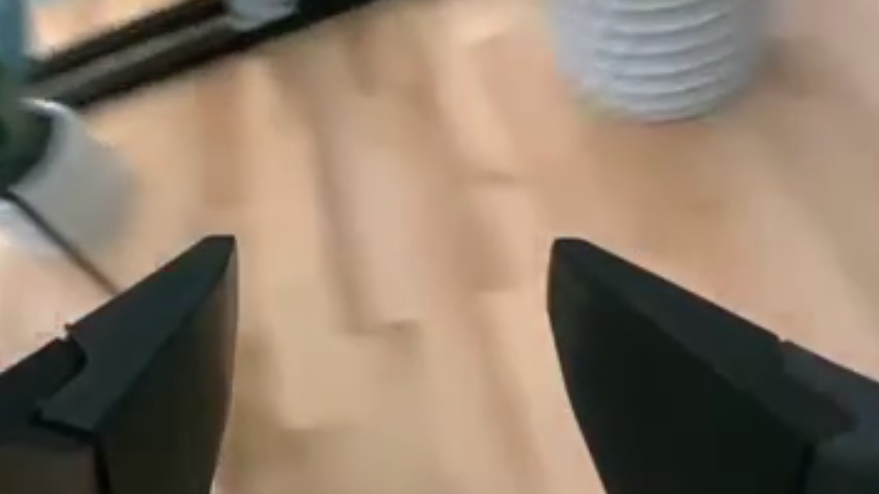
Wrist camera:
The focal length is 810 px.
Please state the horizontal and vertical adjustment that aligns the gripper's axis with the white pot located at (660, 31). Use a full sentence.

It's 183 mm right and 49 mm down in the gripper's frame.

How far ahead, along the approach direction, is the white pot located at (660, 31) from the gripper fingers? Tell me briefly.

That'd be 358 mm.

